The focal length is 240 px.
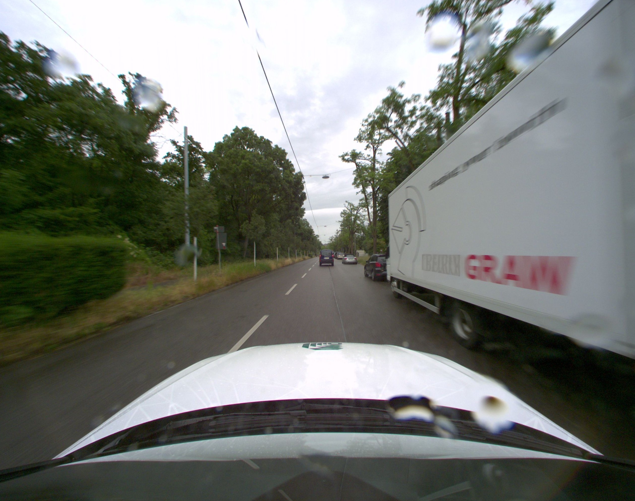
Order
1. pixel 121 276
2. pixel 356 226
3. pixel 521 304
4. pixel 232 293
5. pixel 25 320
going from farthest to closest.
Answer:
pixel 356 226 > pixel 232 293 > pixel 121 276 > pixel 25 320 > pixel 521 304

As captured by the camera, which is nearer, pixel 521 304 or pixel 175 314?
pixel 521 304

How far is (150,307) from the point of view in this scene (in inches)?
282

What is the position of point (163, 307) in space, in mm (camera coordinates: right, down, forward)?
(-4681, 1697, 7440)

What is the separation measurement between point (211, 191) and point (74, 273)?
21.3 ft

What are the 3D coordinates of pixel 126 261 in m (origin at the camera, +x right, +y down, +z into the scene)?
(-4.82, 0.27, 6.16)

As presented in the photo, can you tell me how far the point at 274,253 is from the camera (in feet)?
163

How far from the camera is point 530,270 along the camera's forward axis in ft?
7.88

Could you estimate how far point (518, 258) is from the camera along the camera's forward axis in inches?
101

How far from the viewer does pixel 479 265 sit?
10.5 feet

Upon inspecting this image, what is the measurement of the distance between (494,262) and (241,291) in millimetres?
9067

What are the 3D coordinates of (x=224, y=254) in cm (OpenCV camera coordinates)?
(-1179, 55, 3096)

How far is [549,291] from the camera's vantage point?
2.21 metres

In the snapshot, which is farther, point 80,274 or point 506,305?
point 80,274

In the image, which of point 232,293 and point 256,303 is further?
point 232,293

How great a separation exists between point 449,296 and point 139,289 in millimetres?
9255

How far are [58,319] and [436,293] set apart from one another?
7.54m

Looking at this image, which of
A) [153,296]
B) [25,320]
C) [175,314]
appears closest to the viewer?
[25,320]

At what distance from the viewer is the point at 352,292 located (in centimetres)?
917

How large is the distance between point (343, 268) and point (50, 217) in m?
18.6

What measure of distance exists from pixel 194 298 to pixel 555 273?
31.3 feet

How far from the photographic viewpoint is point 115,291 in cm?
589

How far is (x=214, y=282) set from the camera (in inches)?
435
